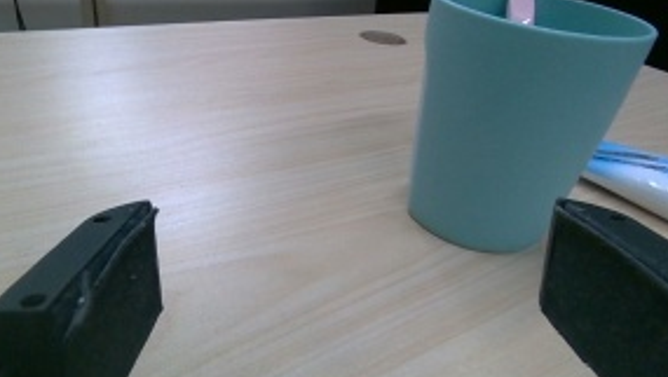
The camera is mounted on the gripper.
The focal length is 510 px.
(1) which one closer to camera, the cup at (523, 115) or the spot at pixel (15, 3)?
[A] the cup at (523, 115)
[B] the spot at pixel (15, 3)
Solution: A
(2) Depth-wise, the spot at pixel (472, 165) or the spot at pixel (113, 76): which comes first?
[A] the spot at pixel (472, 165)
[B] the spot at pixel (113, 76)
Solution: A
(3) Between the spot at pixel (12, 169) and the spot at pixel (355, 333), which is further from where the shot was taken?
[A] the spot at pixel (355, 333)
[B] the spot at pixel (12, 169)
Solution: B
